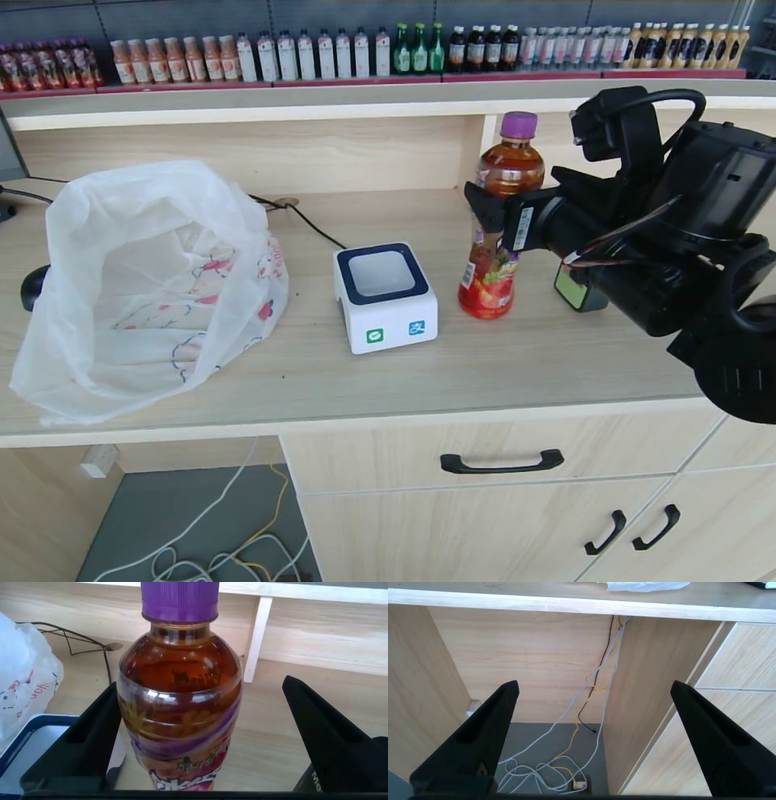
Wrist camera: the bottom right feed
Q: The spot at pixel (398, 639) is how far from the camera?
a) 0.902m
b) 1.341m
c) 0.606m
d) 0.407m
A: c) 0.606m
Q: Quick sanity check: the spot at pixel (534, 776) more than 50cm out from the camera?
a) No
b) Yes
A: b) Yes
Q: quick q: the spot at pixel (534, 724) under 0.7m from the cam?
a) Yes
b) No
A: b) No
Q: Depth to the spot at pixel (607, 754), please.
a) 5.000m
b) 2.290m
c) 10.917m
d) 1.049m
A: d) 1.049m
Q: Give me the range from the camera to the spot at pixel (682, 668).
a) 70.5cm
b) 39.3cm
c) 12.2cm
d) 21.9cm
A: b) 39.3cm
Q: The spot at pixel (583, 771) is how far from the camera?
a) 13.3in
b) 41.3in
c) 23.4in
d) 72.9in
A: b) 41.3in
